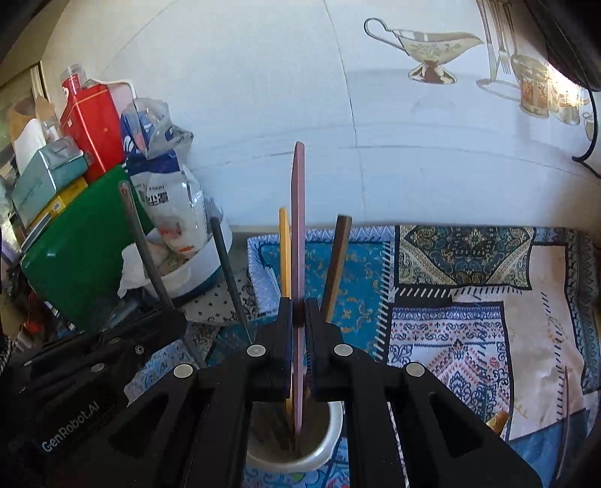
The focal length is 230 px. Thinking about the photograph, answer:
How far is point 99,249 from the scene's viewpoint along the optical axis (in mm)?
309

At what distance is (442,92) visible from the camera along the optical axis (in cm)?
16.8

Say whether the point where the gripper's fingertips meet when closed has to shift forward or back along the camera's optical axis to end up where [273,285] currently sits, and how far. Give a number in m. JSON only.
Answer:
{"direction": "forward", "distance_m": 0.202}

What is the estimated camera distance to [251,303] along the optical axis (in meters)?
0.339

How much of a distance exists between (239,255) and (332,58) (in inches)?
13.36

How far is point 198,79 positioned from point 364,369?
359mm

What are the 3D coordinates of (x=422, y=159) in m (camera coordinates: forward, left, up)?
(0.234, -0.155, 0.106)

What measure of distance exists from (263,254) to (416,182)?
0.263 m

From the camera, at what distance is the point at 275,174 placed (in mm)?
322

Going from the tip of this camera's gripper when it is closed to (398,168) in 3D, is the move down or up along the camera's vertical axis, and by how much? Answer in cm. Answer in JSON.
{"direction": "up", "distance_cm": 13.5}

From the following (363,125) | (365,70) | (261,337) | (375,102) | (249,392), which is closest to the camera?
(249,392)

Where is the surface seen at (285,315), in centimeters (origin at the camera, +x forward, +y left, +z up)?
(10.1, 0.4, -3.0)

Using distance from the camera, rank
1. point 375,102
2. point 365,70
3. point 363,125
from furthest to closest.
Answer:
point 363,125
point 375,102
point 365,70

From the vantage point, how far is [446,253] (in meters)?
0.290

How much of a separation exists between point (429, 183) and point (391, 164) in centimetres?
5.6

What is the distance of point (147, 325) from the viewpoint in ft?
0.334

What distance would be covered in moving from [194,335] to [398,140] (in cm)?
38.9

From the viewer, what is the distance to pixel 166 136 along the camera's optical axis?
0.748ft

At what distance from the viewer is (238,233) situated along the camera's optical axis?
41.7 centimetres

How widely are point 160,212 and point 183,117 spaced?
6.23 inches

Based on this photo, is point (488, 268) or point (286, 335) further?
point (488, 268)

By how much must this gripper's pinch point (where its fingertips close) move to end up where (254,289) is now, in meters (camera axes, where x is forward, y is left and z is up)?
(0.184, 0.056, -0.020)

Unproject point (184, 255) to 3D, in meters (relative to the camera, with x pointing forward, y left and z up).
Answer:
(0.302, 0.154, -0.010)

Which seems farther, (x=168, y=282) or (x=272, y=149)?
(x=272, y=149)

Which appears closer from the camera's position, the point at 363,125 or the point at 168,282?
the point at 363,125

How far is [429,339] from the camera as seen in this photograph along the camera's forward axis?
227 mm

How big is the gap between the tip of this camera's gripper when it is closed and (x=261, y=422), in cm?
12.3
